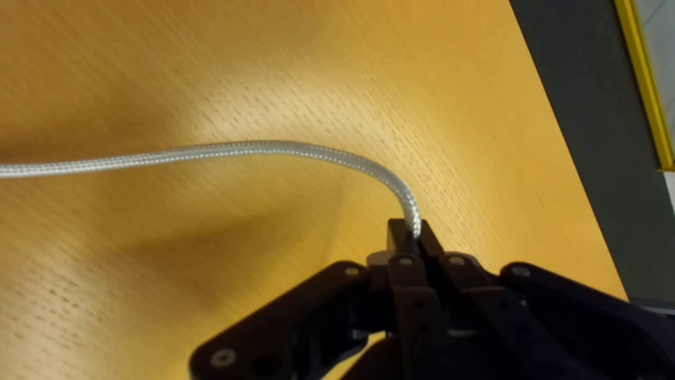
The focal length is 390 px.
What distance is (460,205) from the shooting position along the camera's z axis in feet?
1.000

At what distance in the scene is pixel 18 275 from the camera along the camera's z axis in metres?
0.179

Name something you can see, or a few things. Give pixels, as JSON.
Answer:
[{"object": "string", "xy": [284, 147]}]

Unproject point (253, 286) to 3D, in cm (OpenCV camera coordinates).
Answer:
(-5.2, 5.8, 23.5)

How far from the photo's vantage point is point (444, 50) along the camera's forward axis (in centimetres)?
27.8

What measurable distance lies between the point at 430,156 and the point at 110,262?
0.212m

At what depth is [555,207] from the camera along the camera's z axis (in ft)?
1.184

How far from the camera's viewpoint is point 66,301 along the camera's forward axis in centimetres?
19.0

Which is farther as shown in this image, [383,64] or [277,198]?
[383,64]

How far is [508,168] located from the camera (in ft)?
1.068

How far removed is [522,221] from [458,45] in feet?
0.538

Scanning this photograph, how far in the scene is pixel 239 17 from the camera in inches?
8.23

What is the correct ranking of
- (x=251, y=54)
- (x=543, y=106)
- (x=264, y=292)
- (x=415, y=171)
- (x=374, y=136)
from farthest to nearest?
(x=543, y=106)
(x=415, y=171)
(x=374, y=136)
(x=264, y=292)
(x=251, y=54)

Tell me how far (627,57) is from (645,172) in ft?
2.007

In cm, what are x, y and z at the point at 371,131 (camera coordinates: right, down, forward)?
(2.2, -4.0, 25.8)

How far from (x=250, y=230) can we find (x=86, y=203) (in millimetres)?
83

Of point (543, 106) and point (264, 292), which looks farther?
point (543, 106)

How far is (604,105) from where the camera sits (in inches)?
70.85
